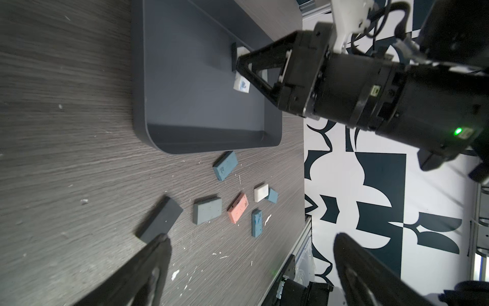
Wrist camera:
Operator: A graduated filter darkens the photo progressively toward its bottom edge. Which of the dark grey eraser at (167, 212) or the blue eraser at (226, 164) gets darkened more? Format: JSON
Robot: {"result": "the dark grey eraser"}
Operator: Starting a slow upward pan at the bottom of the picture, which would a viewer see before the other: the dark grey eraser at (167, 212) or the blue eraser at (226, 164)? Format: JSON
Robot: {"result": "the dark grey eraser"}
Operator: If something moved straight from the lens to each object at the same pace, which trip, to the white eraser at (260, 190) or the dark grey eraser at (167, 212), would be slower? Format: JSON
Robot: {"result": "the white eraser"}
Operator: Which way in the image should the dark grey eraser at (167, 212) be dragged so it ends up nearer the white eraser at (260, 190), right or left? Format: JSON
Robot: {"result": "right"}
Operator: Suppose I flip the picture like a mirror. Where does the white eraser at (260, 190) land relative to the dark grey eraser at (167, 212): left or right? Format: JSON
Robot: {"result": "left"}
